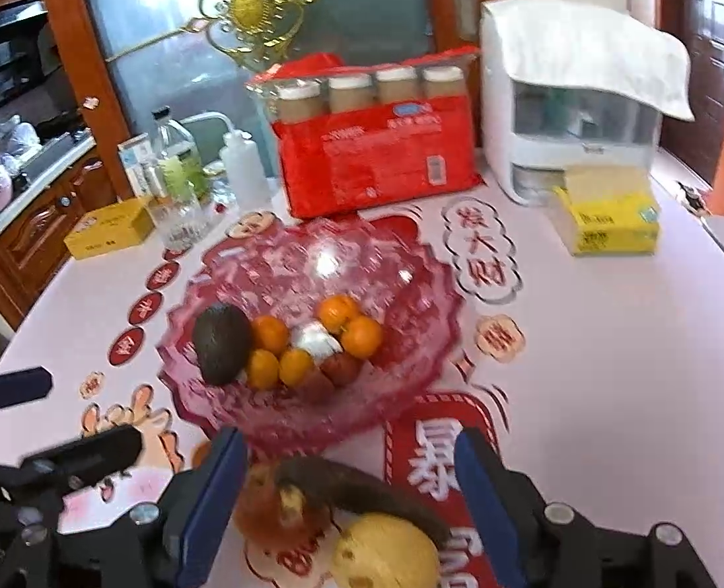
<question>Figure out the depth difference between the spot at pixel [524, 276] and the closer browned banana at [369, 491]
Report lengths in centimeters. Roughly is fine.</question>
<answer>20 cm</answer>
<question>Tell me the distance from the camera to the spot at pixel [149, 369]. Report lengths in centimeters. Roughly is fine.</question>
<answer>41 cm</answer>
<question>closer to camera: the spot at pixel [650, 347] or the yellow fruit at [386, 563]?</question>
<answer>the yellow fruit at [386, 563]</answer>
<question>Find out if the spot at pixel [55, 113] is farther than 73 cm from the camera
Write 1 for yes and 0 for no.</question>
<answer>1</answer>
